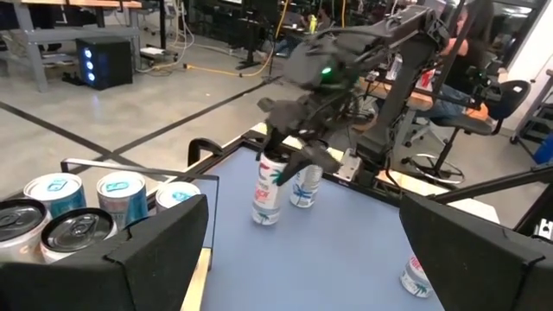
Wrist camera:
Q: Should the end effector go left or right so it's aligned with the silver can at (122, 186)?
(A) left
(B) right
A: A
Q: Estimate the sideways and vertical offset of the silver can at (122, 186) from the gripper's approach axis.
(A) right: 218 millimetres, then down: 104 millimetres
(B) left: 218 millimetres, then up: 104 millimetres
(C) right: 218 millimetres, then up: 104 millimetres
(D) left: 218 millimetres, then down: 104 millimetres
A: D
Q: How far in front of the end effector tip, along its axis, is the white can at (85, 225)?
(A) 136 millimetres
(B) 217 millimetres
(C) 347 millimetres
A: A
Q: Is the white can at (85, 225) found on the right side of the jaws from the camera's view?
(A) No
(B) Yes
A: A
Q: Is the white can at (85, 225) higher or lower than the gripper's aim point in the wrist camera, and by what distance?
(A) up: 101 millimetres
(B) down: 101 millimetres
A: B
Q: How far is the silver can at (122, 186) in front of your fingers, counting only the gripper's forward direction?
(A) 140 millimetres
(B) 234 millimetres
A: B
